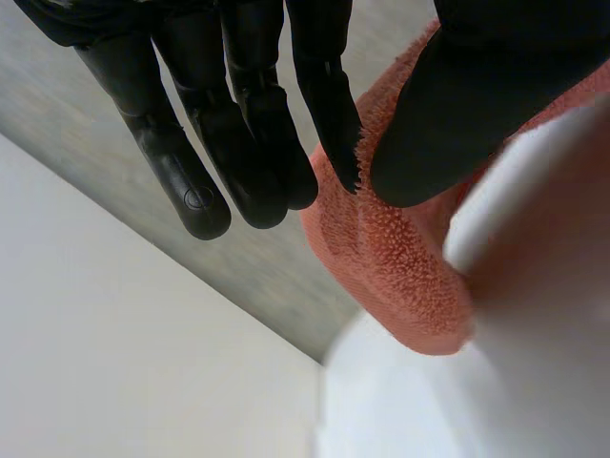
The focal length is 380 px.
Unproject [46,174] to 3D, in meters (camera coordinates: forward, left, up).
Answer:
(0.588, 0.412, 0.092)

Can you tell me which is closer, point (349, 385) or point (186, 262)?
point (349, 385)

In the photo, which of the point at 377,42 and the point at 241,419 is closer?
the point at 241,419

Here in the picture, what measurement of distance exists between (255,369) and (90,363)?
21.4 centimetres

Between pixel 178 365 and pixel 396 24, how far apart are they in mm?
541

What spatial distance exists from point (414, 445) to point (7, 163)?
2.187 ft

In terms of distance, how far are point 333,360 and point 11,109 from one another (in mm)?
660

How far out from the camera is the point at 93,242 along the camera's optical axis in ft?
1.731

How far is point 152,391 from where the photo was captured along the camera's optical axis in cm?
38.3

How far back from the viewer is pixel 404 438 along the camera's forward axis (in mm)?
332

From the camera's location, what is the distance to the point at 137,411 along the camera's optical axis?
0.353 m

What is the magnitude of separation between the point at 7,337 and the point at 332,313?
42.8 centimetres

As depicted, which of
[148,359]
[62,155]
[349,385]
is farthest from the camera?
[62,155]

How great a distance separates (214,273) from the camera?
0.627 m

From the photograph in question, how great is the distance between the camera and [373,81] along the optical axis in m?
0.546

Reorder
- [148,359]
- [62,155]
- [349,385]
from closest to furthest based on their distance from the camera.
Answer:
1. [148,359]
2. [349,385]
3. [62,155]

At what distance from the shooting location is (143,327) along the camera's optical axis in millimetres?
450

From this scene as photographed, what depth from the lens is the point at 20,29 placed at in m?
0.570

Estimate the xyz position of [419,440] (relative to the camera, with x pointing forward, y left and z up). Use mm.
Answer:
(312, -96, -175)

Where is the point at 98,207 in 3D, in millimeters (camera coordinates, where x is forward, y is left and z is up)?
(600, 334, 40)

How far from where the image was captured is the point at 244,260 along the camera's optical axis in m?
0.618

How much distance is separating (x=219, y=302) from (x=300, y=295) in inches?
5.18

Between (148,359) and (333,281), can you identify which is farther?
(333,281)
